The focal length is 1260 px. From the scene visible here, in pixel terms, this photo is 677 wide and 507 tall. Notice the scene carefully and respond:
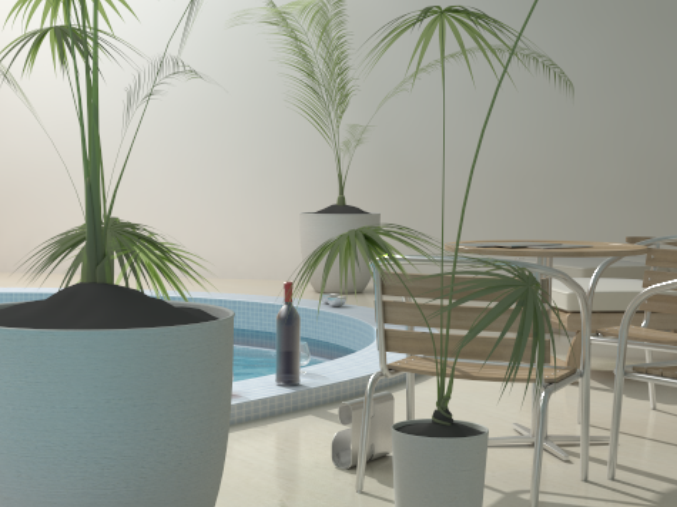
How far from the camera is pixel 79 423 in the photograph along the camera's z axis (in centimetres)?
263

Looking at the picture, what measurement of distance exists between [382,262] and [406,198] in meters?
7.64

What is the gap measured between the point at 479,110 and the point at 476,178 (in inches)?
22.9

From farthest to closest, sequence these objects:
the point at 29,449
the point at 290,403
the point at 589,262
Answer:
the point at 589,262, the point at 290,403, the point at 29,449

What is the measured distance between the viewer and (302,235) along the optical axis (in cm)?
1024

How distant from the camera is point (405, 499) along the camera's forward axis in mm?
3180

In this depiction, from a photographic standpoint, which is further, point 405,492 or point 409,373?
point 409,373

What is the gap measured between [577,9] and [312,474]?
24.6 ft

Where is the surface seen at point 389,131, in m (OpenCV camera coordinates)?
(0.44, -1.06, 11.14)

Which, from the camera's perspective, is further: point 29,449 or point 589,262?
point 589,262

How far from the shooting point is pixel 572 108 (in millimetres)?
10800

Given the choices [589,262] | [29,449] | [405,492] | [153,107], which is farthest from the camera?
[153,107]

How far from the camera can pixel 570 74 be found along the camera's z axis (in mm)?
10784

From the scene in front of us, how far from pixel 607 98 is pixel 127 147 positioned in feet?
14.1

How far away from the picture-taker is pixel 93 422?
2.63m

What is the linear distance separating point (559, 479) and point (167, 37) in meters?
8.24

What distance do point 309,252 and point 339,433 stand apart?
599cm

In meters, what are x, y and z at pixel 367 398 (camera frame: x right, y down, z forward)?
(0.09, 0.45, 3.89)

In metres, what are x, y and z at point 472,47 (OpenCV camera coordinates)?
(1.04, -1.60, 10.03)

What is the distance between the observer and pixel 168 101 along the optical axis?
11.6 m

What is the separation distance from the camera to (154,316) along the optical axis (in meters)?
2.81

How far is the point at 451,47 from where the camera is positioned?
1098 centimetres

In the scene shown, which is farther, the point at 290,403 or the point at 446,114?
the point at 446,114
